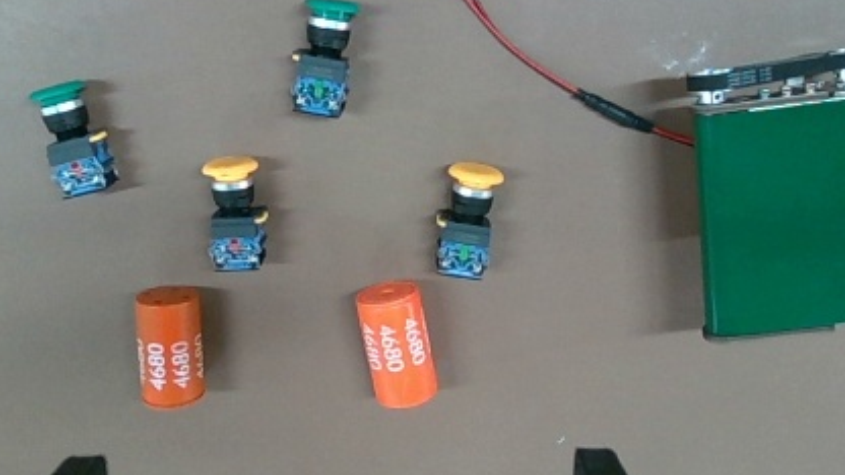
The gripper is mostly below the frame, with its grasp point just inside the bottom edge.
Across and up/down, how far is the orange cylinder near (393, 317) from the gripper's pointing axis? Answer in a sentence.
It's 7 millimeters right and 71 millimeters down in the gripper's frame.
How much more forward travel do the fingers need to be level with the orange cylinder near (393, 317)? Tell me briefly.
Approx. 377 millimeters.
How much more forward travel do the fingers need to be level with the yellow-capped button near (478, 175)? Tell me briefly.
Approx. 381 millimeters.
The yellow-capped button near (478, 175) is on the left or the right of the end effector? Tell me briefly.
The yellow-capped button near (478, 175)? right.
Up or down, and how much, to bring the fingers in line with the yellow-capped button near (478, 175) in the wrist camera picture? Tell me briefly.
Roughly 27 millimeters up.
